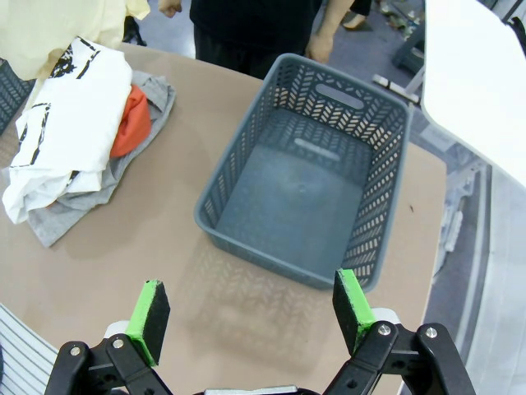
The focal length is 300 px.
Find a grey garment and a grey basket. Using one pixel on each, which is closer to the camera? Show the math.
Grey garment: pixel (50, 224), depth ≈ 40.0 cm
Grey basket: pixel (298, 197), depth ≈ 47.2 cm
Comparison: 40.0 < 47.2
Closer to the camera: grey garment
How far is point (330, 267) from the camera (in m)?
0.439
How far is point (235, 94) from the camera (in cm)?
53.4
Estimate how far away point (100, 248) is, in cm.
41.2
